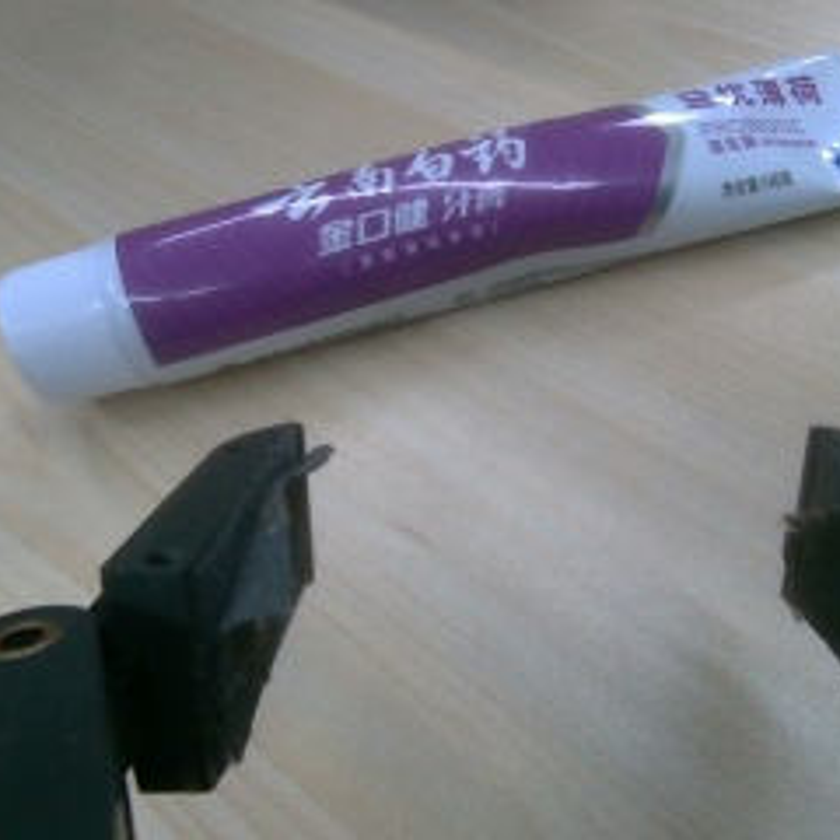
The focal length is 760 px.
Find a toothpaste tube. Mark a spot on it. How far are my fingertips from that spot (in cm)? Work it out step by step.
Where the fingertips would meet: at (541, 464), depth ≈ 11.2 cm
Toothpaste tube: at (439, 229), depth ≈ 14.4 cm
Ahead = object depth - fingertip depth = 14.4 - 11.2 = 3.2 cm
Right of the fingertips ≈ -1.7 cm
Down from the fingertips ≈ -4.3 cm
Straight-line distance = sqrt(ahead^2 + right^2 + down^2) = sqrt(3.2^2 + (-1.7)^2 + (-4.3)^2) = 5.6 cm
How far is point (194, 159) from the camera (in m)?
0.201
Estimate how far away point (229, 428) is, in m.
0.156
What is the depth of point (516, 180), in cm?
14.6
